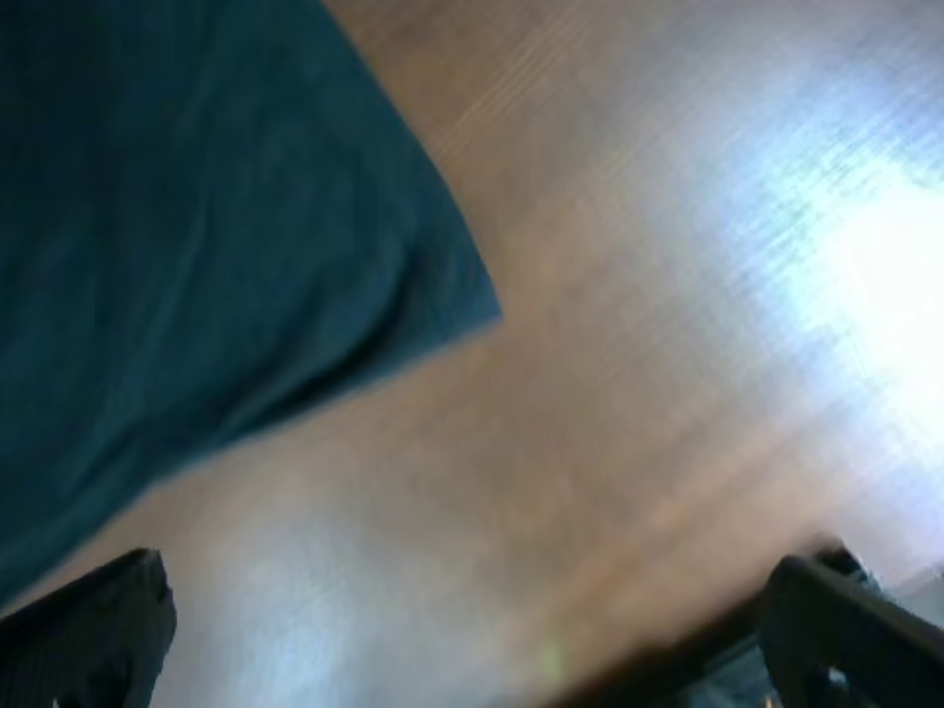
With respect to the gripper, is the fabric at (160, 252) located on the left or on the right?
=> It's left for the fabric at (160, 252).
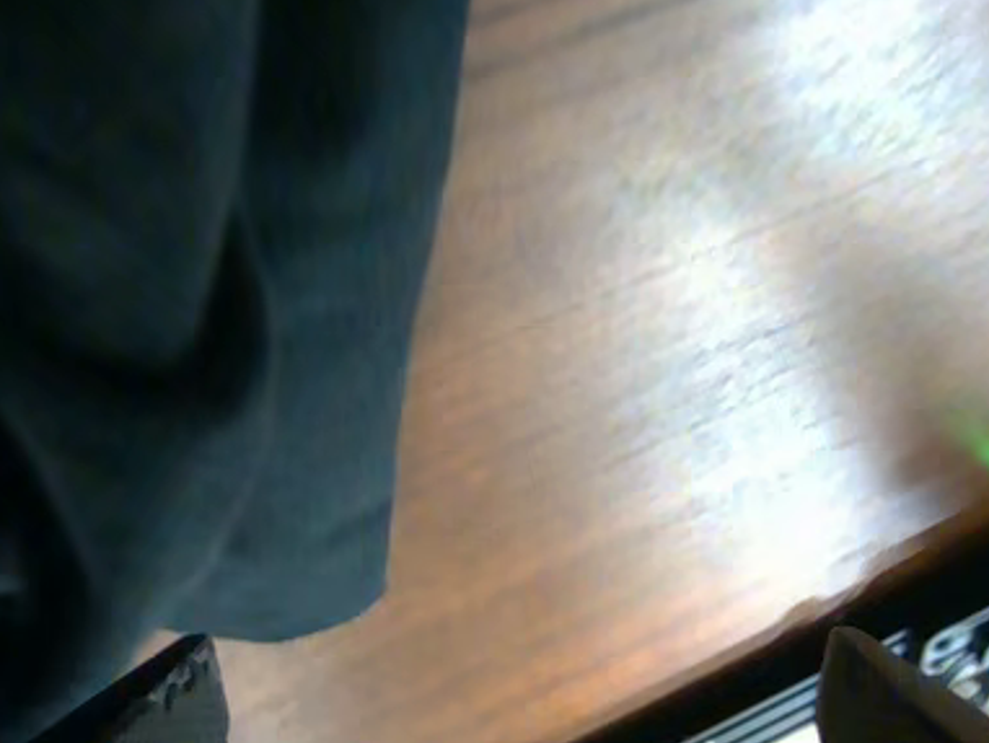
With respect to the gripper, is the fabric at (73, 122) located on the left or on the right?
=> It's left for the fabric at (73, 122).
